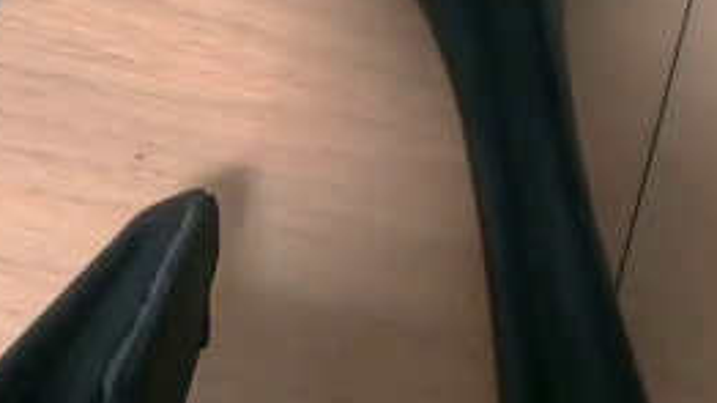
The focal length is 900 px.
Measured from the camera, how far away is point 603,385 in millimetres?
116

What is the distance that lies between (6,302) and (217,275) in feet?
0.10

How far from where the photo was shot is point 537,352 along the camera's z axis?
0.389ft

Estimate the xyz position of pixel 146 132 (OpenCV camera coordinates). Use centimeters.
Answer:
(-3.3, -1.1, 15.0)

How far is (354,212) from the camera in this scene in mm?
139

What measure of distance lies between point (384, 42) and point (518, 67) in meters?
0.03

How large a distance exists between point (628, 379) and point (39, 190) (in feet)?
0.31

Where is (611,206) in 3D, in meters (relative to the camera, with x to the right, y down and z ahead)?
(0.039, 0.001, 0.134)

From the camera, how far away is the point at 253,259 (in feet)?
0.45

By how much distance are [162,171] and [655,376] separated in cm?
8.2

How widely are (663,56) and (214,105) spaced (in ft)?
0.25

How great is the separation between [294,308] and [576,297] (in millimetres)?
41

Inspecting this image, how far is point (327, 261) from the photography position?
13.6cm

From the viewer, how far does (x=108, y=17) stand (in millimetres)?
161

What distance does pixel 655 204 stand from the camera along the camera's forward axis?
134mm

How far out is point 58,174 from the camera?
148mm

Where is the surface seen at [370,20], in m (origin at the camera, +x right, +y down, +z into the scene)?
(0.003, -0.031, 0.154)

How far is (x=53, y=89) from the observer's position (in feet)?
0.51
